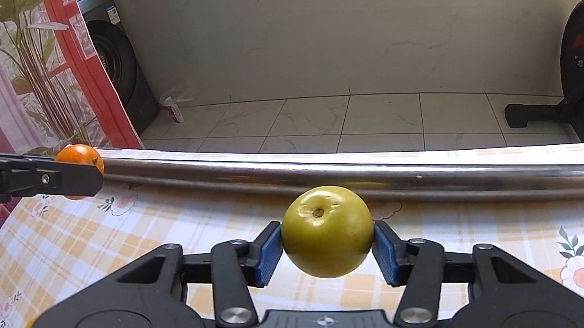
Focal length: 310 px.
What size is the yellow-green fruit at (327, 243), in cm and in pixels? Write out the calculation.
Physical size ≈ 4.0 cm
Opposite edges: (327, 185), (327, 277)
Size in the image = 277 − 185 = 92 px
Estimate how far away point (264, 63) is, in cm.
128.3
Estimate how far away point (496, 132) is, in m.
0.98
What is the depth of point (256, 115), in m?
1.32
